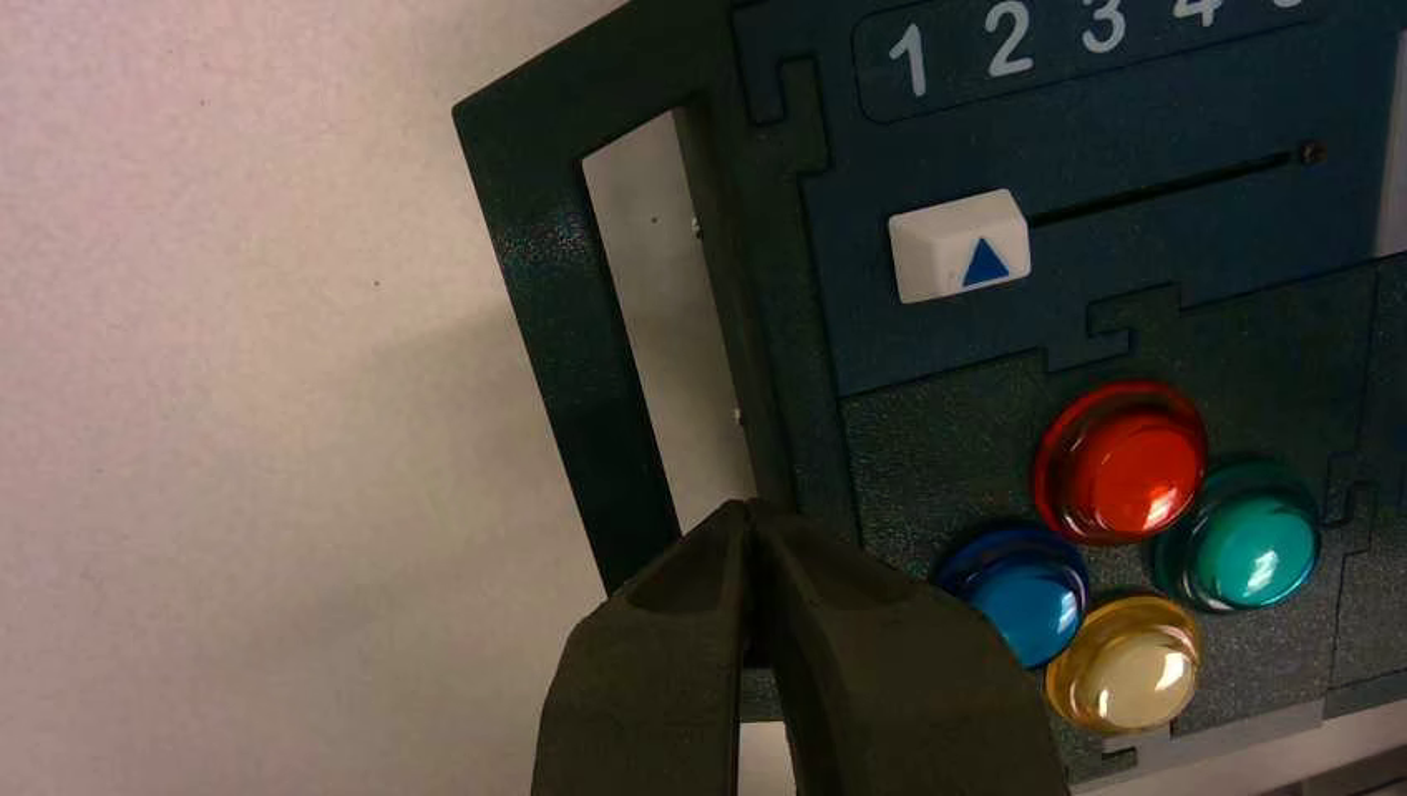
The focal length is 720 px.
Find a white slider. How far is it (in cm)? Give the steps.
Location: (961, 246)
Edges: (893, 262), (1027, 230)
Span in pixels = √((1027 - 893)² + (262 - 230)²) = 138 px
Real span ≈ 2.0 cm
Distance from the camera = focal length × real span / span in pixels = 720 × 2.0 / 138 = 10.4 cm
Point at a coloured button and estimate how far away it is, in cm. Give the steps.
Location: (1122, 463)
Edges: (1034, 462), (1207, 462)
Span in pixels = 1207 - 1034 = 173 px
Real span ≈ 2.9 cm
Distance from the camera = focal length × real span / span in pixels = 720 × 2.9 / 173 = 12.1 cm
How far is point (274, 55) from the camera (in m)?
0.177
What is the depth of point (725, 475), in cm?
22.7
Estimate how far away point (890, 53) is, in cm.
10.3
